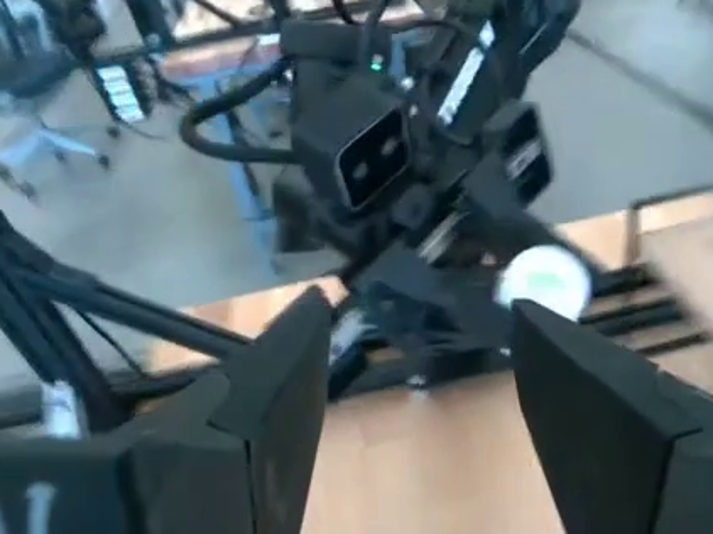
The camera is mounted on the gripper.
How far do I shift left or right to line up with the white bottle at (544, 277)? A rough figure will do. My estimate is 6 cm to the right.
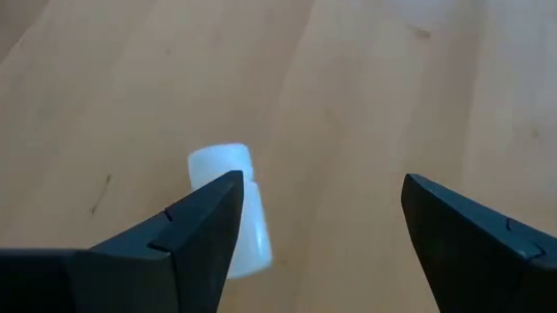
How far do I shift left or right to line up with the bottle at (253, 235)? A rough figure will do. My estimate is 3 cm to the left.
